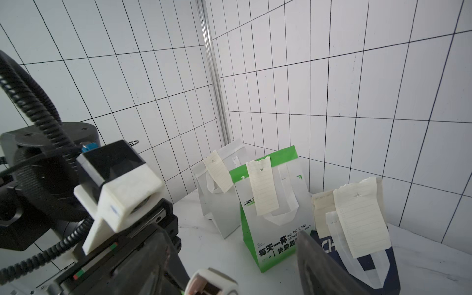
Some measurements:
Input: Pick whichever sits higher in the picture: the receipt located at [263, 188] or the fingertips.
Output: the receipt located at [263, 188]
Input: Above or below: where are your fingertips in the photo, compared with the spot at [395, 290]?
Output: above
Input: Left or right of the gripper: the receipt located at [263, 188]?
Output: right
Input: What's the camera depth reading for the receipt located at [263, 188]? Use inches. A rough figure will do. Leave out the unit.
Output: 17
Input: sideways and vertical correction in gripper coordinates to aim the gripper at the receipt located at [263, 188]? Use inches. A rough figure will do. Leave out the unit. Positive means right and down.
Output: 3, 8
